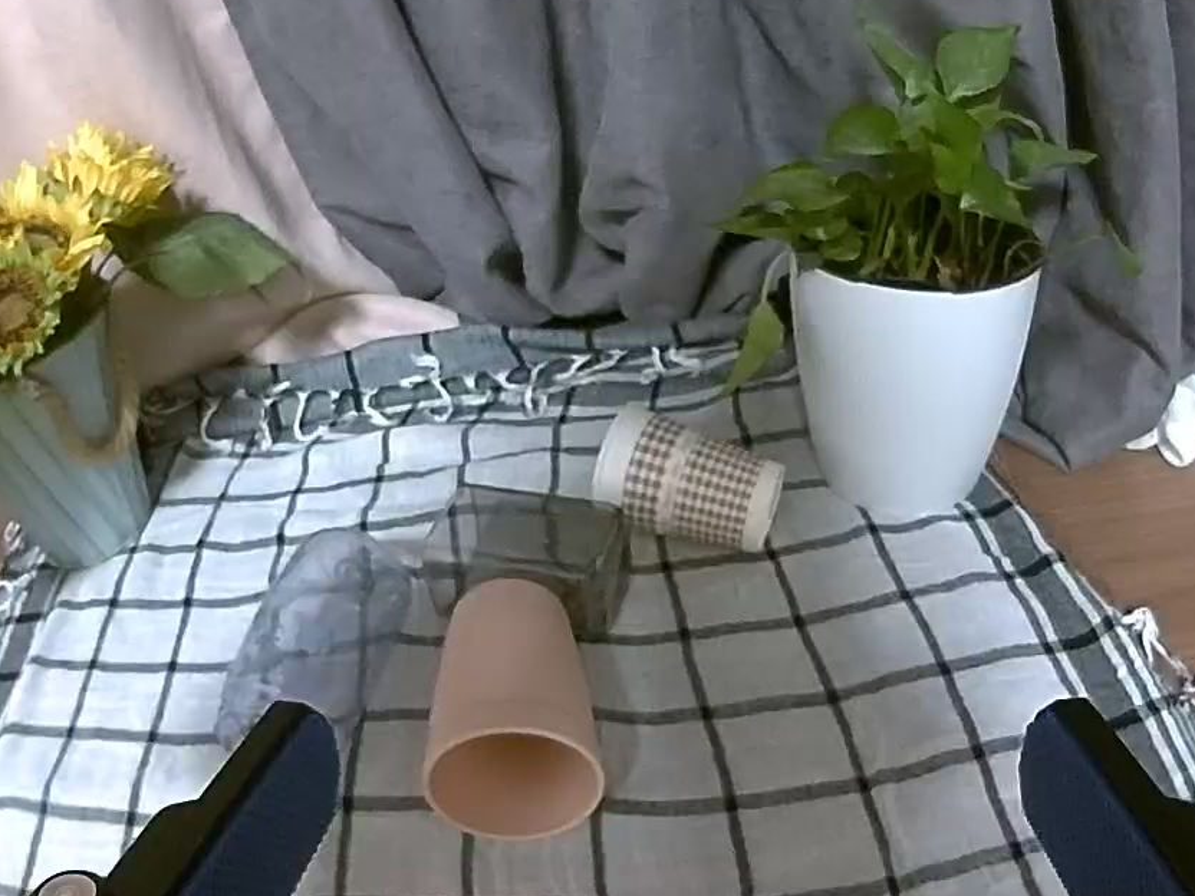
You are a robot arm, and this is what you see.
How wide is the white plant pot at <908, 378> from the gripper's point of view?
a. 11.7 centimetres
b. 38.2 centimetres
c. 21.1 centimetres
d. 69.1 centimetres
a
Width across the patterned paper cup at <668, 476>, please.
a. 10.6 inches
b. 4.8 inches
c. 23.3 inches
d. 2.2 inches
d
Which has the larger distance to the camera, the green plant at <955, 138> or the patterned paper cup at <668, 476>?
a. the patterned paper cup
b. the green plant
a
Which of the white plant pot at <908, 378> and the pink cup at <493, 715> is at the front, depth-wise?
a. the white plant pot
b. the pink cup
b
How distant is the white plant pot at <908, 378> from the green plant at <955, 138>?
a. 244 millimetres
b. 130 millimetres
b
